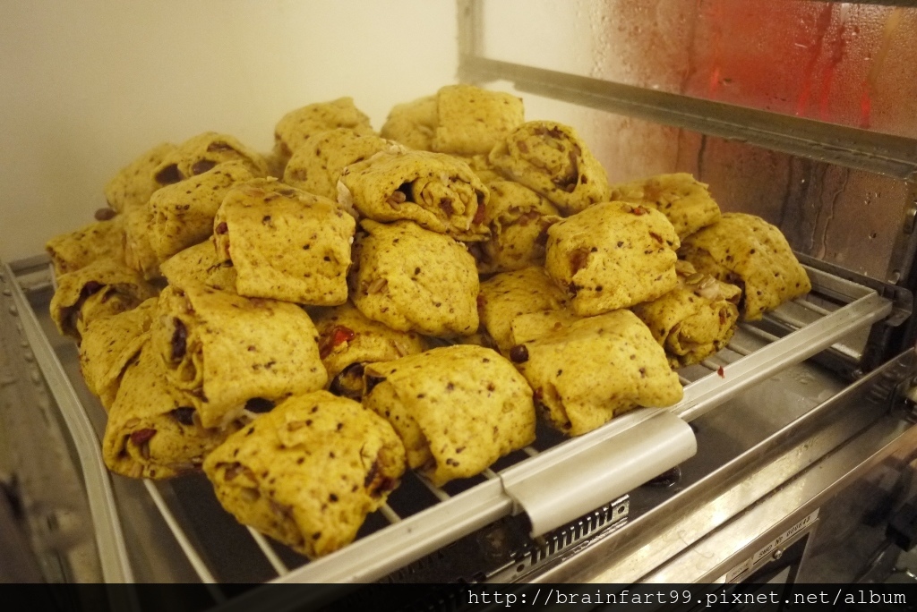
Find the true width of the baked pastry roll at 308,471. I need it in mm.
approx. 85 mm
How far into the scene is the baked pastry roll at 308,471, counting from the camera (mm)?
approx. 373 mm
